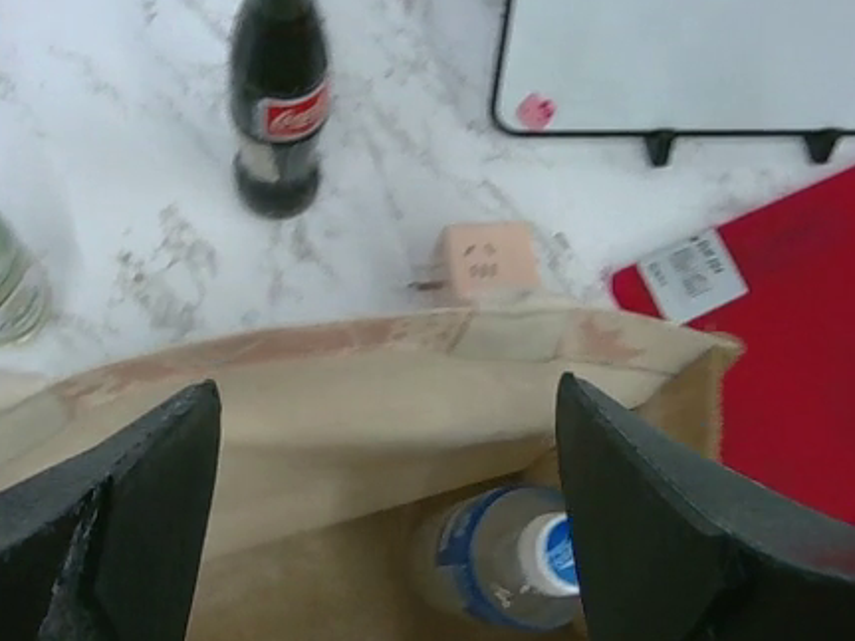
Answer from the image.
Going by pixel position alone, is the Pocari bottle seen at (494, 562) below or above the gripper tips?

below

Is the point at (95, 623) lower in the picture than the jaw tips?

yes

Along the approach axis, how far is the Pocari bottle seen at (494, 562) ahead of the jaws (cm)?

roughly 4 cm

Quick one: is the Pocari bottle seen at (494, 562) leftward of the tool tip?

no

